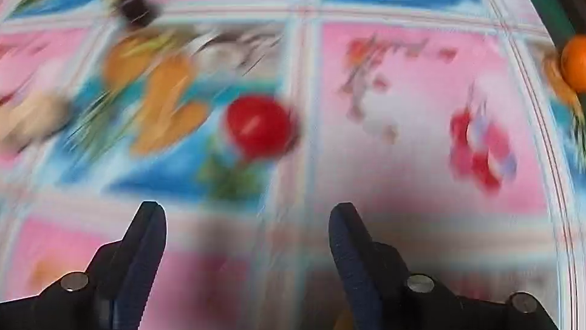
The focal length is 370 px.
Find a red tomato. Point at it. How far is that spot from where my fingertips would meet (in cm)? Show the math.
Where the fingertips would meet: at (246, 215), depth ≈ 12.9 cm
Red tomato: at (257, 122), depth ≈ 15.8 cm
Forward = object depth - fingertip depth = 15.8 - 12.9 = 2.9 cm
Right of the fingertips ≈ 0.5 cm
Down from the fingertips ≈ -3.2 cm
Distance = √(forward² + right² + down²) = √(2.9² + 0.5² + (-3.2)²) = 4.3 cm
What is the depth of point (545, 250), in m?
0.121
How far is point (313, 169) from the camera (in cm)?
16.8
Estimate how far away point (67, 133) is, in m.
0.200
